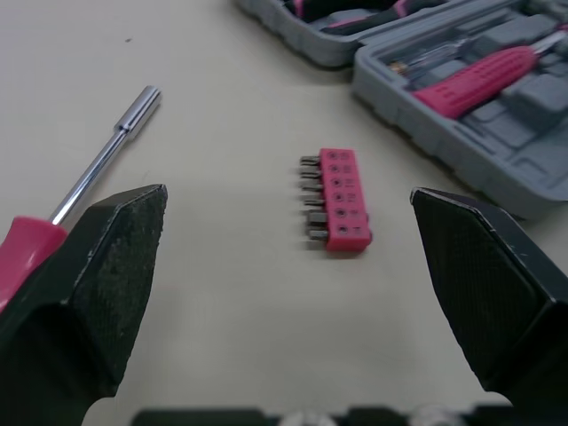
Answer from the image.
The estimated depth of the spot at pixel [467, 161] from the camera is 15.0 centimeters.
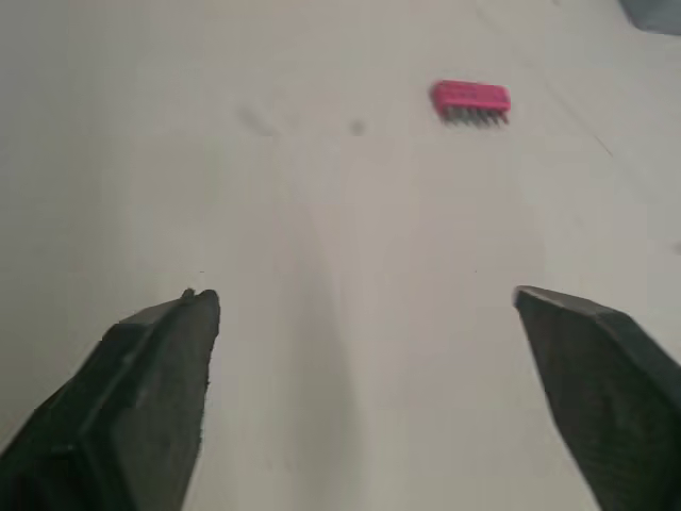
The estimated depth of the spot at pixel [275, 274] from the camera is 15.5 centimeters.
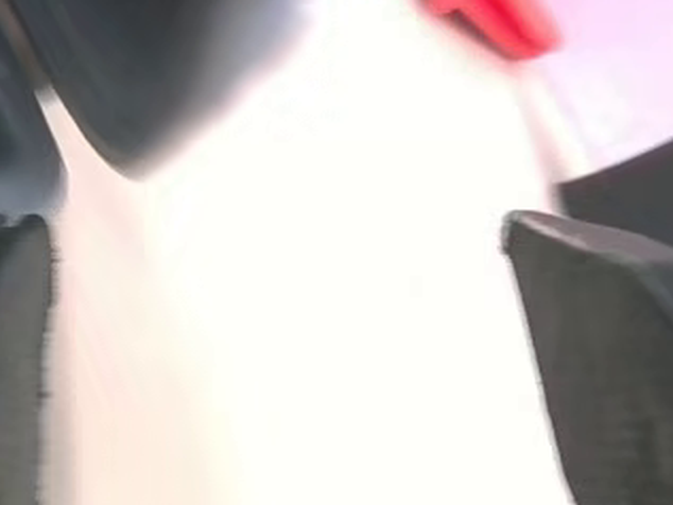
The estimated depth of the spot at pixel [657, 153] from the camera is 48.9 centimeters.
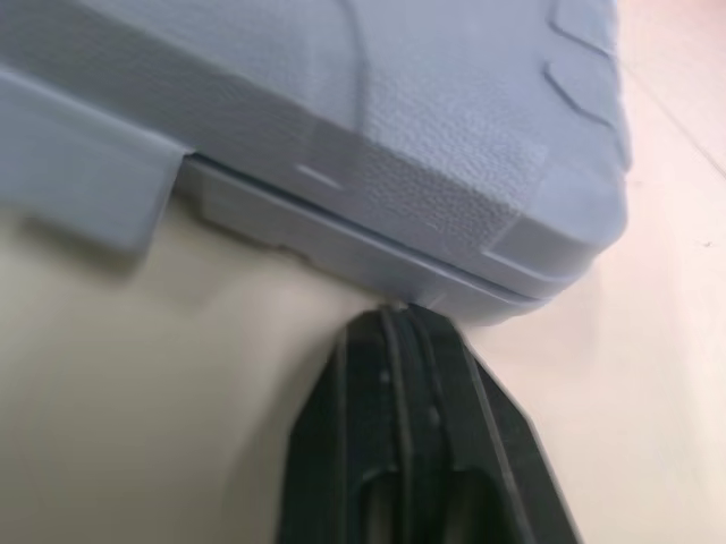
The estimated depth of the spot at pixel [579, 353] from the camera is 11.7 centimeters.
